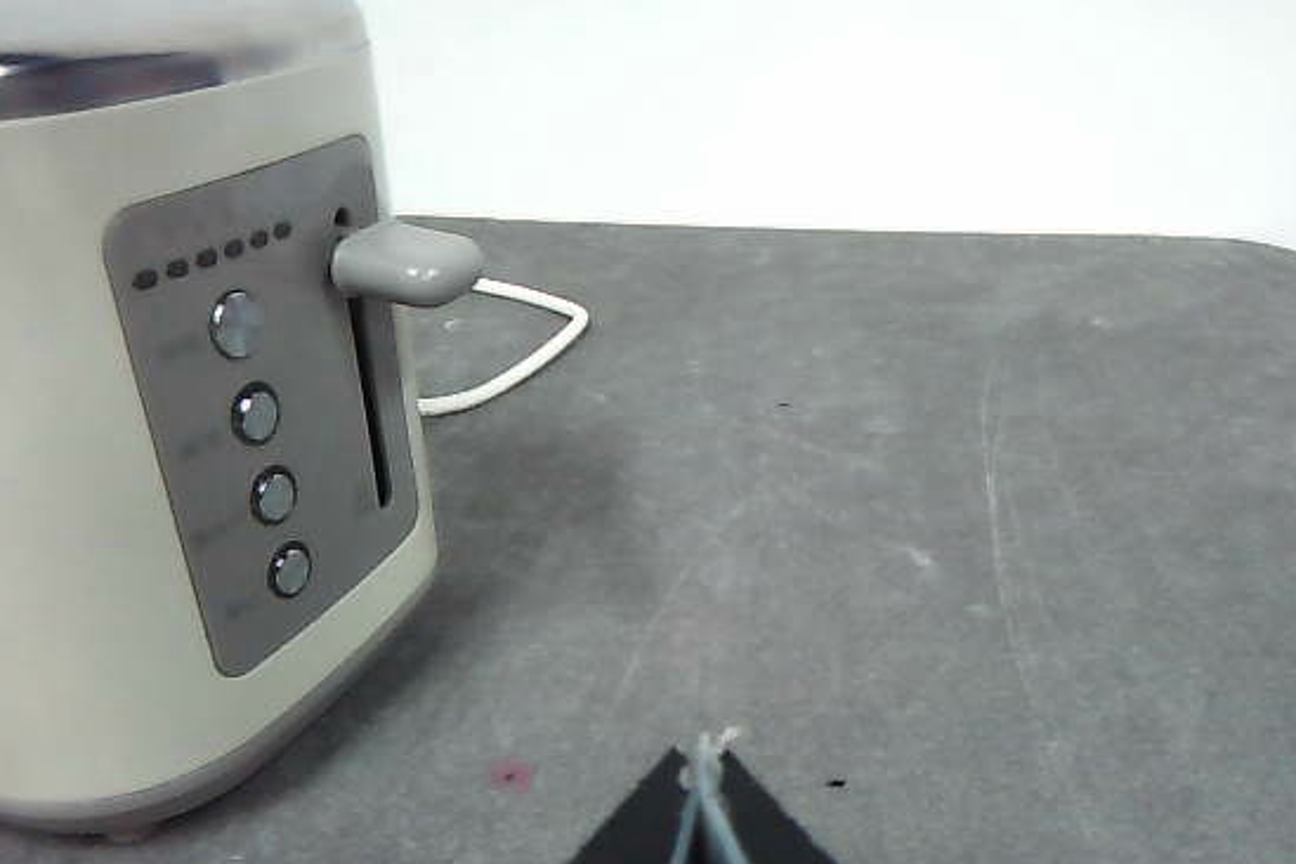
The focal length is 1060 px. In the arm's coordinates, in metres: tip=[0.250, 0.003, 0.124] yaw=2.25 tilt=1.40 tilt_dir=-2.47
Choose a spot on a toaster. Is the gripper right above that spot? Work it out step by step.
Toaster: pixel (192, 537)
Going straight down, the gripper lands: below the image
Gap right in the image ~ -0.109 m
Gap up in the image ~ 0.096 m
Image right, in the arm's axes = (cos(yaw), sin(yaw)) = (cos(2.25), sin(2.25)) = (-0.628, 0.778)
Image up, in the arm's axes = (-sin(yaw), cos(yaw)) = (-0.778, -0.628)
Move = gap right * image right + gap up * image up = -0.109 * (-0.628, 0.778) + 0.096 * (-0.778, -0.628) = (-0.006, -0.145) m
New position = tip + move = (0.250, 0.003) + (-0.006, -0.145) = (0.244, -0.142) m
Distance to move = sqrt((-0.006)**2 + (-0.145)**2) = 0.145 m
Lined up (within 0.02 m)? 0.145 >= 0.02, so no
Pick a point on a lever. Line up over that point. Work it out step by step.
Lever: pixel (393, 260)
Going straight down, the gripper lands: below the image
Gap right in the image ~ -0.073 m
Gap up in the image ~ 0.142 m
Image right, in the arm's axes = (cos(yaw), sin(yaw)) = (cos(2.25), sin(2.25)) = (-0.628, 0.778)
Image up, in the arm's axes = (-sin(yaw), cos(yaw)) = (-0.778, -0.628)
Move = gap right * image right + gap up * image up = -0.073 * (-0.628, 0.778) + 0.142 * (-0.778, -0.628) = (-0.065, -0.146) m
New position = tip + move = (0.250, 0.003) + (-0.065, -0.146) = (0.185, -0.143) m
Distance to move = sqrt((-0.065)**2 + (-0.146)**2) = 0.160 m
Lined up to begin with (within 0.02 m)? 0.160 >= 0.02, so no
